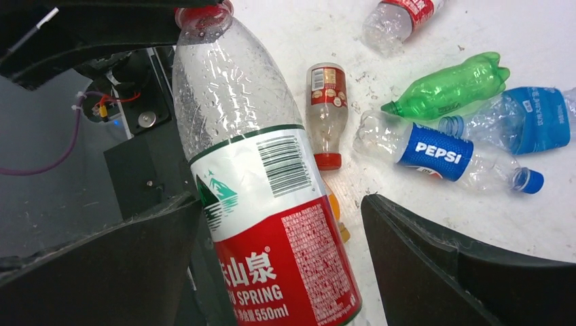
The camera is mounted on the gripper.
quick q: pixel (x=59, y=37) under 0.31 m from the cam? Write 1 for yes and 0 for no.
Answer: 1
Compute the norm of the vector from pixel (x=207, y=17) to the small red-capped bottle at (x=326, y=111). No need to be exact.
Answer: roughly 0.27 m
Checking: how far is the small red-capped bottle at (x=326, y=111) from my camera right now? No need to be exact.
Answer: roughly 0.40 m
What distance is pixel (x=287, y=132) from the camera at? No need to be exact.
Answer: roughly 0.13 m
Range to pixel (x=125, y=256)? No need to be exact.
Answer: roughly 0.08 m
Pixel (x=207, y=17) — depth? No need to be exact.
Answer: roughly 0.15 m
Camera distance of pixel (x=327, y=185)? No need to be exact.
Answer: roughly 0.41 m
